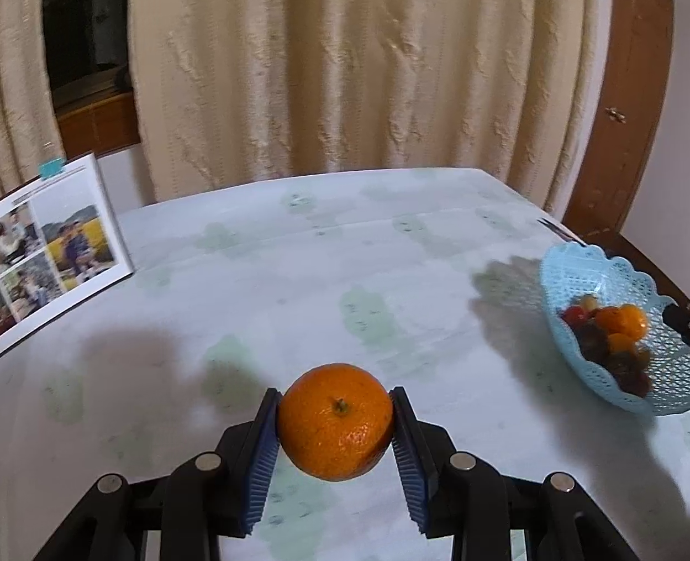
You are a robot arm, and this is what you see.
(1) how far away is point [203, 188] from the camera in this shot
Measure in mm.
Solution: Depth: 634 mm.
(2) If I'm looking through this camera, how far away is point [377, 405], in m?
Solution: 0.102 m from the camera.
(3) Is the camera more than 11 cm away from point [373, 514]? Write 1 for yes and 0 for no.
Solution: 1
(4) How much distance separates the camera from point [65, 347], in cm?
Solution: Approximately 23.5 cm.
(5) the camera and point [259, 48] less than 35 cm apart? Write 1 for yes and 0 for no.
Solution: 0
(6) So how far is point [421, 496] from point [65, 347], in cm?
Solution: Roughly 32.8 cm.
